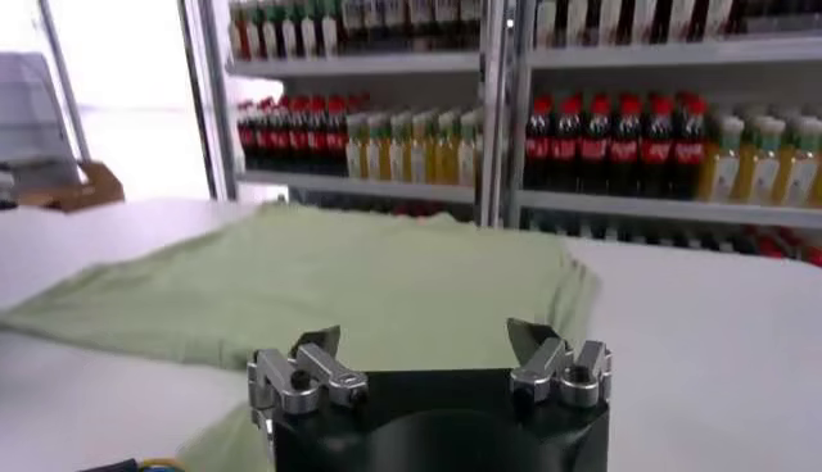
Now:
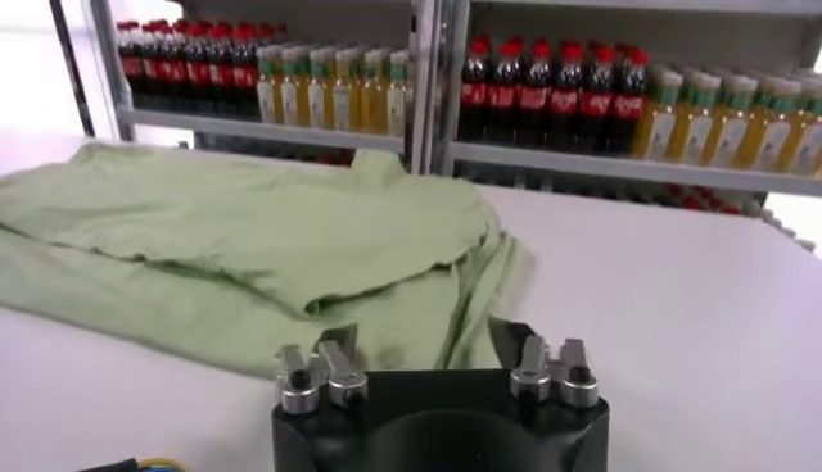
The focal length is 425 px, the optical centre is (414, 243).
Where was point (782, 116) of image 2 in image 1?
out of view
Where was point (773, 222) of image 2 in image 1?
out of view
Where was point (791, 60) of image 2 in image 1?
out of view
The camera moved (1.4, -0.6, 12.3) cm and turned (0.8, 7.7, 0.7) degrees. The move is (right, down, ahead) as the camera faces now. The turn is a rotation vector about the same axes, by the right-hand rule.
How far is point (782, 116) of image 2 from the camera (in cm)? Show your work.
Match in image 1: out of view, so can't triangulate
Depth ≈ 89.9 cm
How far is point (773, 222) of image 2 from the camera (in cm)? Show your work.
Match in image 1: out of view, so can't triangulate
Depth ≈ 107.6 cm
